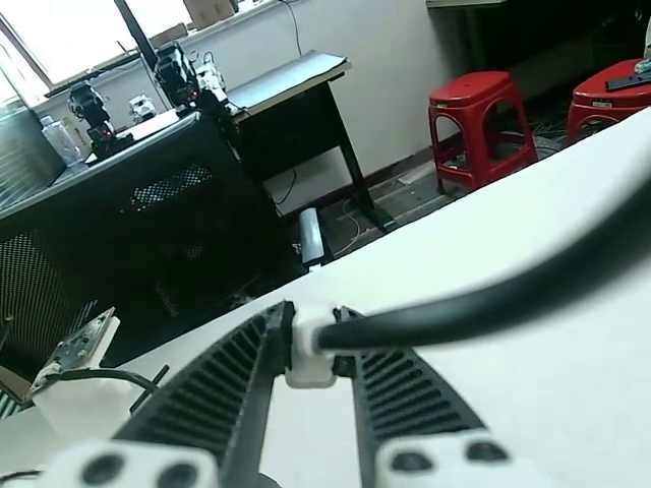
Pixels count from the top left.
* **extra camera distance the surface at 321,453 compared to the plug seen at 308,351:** 18 centimetres
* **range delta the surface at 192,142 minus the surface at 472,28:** -129 centimetres
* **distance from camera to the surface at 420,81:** 196 centimetres
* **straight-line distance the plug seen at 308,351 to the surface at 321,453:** 21 centimetres
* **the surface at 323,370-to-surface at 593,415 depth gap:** 14 centimetres
